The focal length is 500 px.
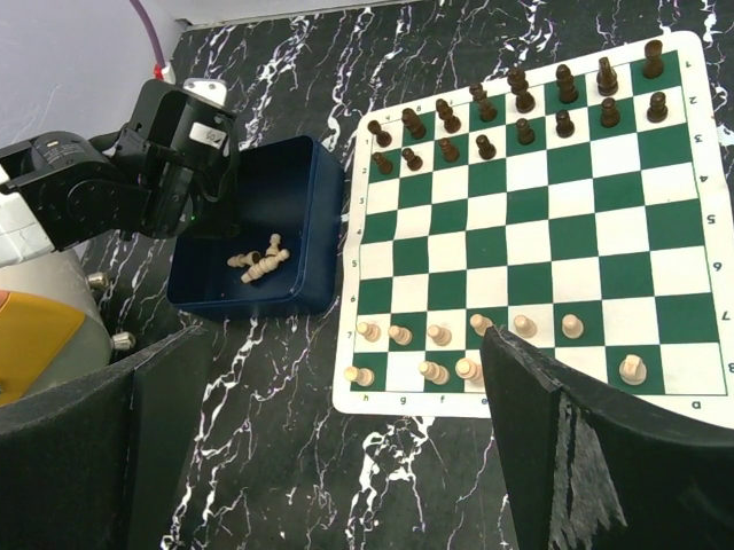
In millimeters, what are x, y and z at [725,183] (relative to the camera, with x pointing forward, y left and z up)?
(373, -272, 69)

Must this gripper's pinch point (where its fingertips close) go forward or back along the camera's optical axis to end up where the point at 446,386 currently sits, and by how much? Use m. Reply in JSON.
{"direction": "forward", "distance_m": 0.278}

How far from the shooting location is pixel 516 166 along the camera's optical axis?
46.2cm

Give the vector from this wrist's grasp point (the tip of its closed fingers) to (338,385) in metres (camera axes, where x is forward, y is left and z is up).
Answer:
(0.328, 0.020, -0.087)

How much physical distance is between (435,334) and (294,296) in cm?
14.1

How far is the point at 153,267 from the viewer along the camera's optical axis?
26.47 inches

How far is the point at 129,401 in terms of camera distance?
0.099 m

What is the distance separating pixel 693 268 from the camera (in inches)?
14.42

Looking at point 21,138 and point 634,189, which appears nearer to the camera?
point 634,189

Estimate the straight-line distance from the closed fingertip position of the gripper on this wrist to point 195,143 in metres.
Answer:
0.305

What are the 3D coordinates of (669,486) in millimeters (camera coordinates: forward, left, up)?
(58, -36, -25)

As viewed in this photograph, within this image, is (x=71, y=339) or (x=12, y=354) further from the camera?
(x=71, y=339)

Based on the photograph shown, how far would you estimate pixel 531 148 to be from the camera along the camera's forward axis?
462 millimetres

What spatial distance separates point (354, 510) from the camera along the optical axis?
17.01 inches

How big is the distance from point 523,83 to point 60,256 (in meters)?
0.559

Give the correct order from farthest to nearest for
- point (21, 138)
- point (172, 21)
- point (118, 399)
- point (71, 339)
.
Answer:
point (172, 21) → point (21, 138) → point (71, 339) → point (118, 399)

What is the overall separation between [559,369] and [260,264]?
0.477 m

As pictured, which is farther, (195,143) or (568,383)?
(195,143)

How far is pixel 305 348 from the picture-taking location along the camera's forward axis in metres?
0.511

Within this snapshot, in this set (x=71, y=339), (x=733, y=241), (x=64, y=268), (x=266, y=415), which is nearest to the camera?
(x=733, y=241)

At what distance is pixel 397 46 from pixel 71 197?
405 millimetres

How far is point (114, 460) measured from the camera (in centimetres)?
9.3

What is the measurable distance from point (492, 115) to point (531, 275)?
17.2cm

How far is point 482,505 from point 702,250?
0.840 ft

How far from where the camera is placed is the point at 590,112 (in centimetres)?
44.5

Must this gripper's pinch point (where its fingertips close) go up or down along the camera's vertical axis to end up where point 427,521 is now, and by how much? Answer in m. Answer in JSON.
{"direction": "down", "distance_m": 0.182}

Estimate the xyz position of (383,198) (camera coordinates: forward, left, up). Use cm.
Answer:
(52.4, -1.7, 8.0)
